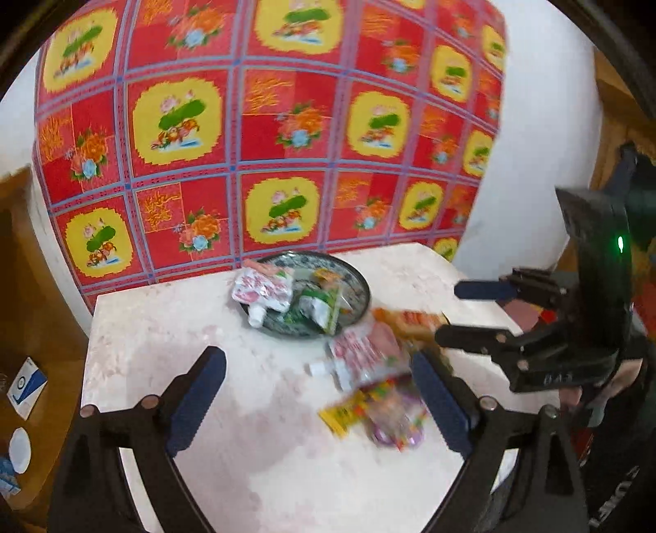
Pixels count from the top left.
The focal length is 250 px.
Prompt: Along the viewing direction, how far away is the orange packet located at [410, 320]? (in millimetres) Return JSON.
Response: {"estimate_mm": 298}

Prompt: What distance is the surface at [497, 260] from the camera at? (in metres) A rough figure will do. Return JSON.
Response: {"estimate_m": 0.83}

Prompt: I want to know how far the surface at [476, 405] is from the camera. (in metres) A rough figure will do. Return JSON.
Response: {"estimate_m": 0.07}

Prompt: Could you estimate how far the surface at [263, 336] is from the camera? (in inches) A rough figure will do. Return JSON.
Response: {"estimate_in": 11}

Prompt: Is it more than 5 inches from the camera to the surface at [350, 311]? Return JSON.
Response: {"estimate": true}

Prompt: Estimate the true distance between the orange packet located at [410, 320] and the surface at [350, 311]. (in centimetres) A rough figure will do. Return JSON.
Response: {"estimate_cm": 8}

